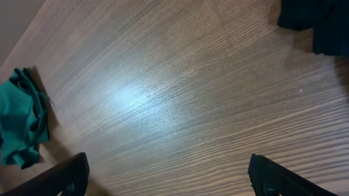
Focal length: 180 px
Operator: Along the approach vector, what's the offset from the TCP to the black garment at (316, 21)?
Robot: 15.2cm
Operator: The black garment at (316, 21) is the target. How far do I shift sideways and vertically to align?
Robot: right by 16.7cm; up by 6.7cm
